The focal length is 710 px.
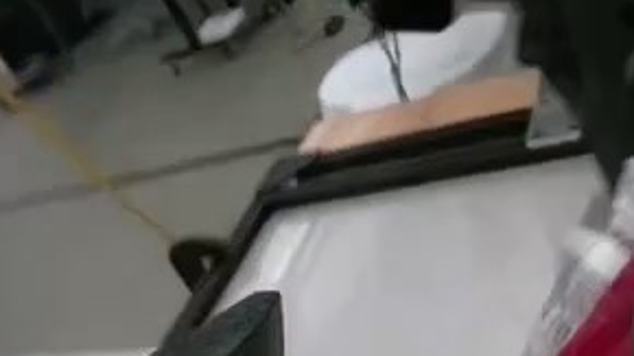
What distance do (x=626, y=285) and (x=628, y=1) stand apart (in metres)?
0.095

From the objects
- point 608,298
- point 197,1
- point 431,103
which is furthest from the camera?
point 197,1

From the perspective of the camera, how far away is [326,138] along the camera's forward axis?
0.825 meters

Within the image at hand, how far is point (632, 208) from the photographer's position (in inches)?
7.65

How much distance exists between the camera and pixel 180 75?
15.088 feet

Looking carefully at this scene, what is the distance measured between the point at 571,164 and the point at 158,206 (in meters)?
2.670

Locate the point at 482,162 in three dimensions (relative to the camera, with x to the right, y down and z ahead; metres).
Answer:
(0.150, -0.014, 0.629)

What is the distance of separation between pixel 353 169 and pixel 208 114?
3078 mm

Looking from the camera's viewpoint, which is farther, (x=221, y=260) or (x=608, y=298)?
(x=221, y=260)

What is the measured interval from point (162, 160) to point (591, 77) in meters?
3.382

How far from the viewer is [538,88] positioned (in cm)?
66.7

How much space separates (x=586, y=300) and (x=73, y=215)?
3521mm

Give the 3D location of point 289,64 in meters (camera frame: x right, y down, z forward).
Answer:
(-0.131, -0.597, 3.815)

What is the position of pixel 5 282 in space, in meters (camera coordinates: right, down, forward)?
(-1.320, 0.454, 3.199)

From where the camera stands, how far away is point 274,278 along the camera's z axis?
0.657 meters

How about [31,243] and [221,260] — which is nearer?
[221,260]

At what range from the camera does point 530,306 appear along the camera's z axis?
0.472 m

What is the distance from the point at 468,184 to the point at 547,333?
1.453 feet

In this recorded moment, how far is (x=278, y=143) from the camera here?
3.035 meters

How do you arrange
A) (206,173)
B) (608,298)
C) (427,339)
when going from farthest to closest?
(206,173) > (427,339) > (608,298)

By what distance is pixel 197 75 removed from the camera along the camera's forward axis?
4.426m

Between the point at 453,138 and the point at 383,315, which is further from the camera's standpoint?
the point at 453,138

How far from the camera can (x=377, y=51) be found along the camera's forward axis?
160.9 centimetres
